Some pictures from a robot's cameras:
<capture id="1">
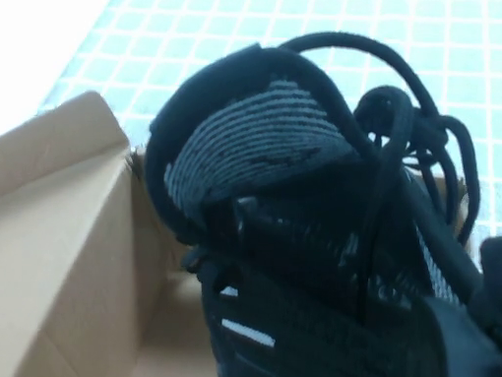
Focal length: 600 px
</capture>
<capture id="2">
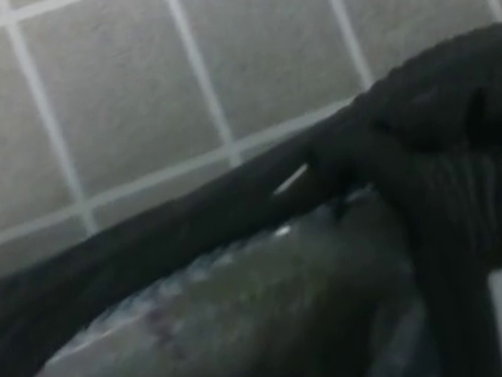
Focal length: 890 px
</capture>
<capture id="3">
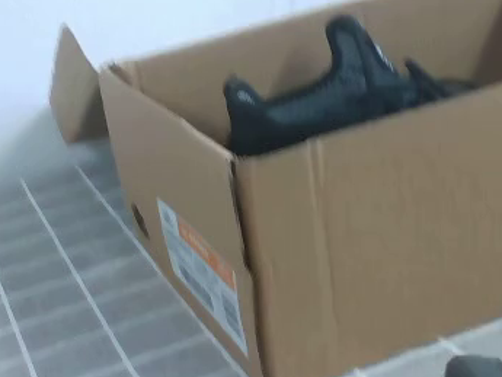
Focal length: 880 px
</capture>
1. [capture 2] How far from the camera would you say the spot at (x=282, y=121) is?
The spot at (x=282, y=121) lies at roughly 219 millimetres from the camera.
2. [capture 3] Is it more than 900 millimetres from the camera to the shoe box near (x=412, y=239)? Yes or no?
No.
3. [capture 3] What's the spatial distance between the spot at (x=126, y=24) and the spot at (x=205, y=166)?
The distance from the spot at (x=126, y=24) to the spot at (x=205, y=166) is 389 millimetres.
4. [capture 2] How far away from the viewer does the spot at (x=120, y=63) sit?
The estimated depth of the spot at (x=120, y=63) from the camera is 214 millimetres.
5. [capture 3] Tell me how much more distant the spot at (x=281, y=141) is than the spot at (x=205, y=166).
Compared with the spot at (x=205, y=166), the spot at (x=281, y=141) is farther from the lens by 124 millimetres.
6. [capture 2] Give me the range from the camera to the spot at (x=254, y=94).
The spot at (x=254, y=94) sits 219 millimetres from the camera.
